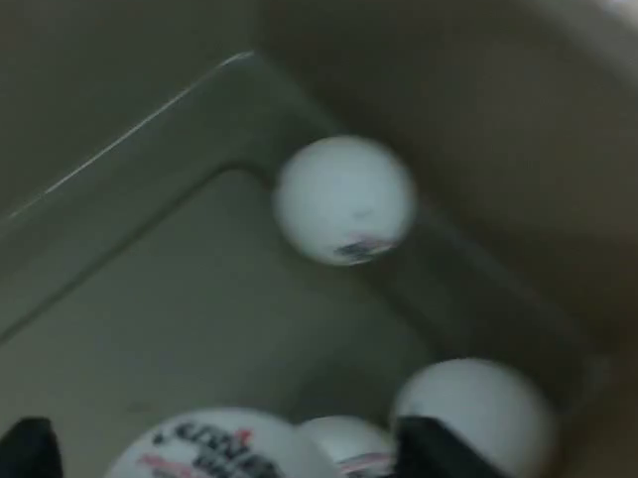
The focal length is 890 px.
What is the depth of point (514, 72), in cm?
23.7
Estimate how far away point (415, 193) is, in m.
0.30
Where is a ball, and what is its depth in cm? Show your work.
Position in the image: (345, 201)
Endpoints: (282, 231), (406, 169)
Size in pixels = √((406 − 282)² + (231 − 169)²) = 139 px
Actual size ≈ 4.2 cm
Depth = focal length × actual size ÷ size in pixels = 890 × 4.2 ÷ 139 = 26.9 cm
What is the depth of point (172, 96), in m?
0.32
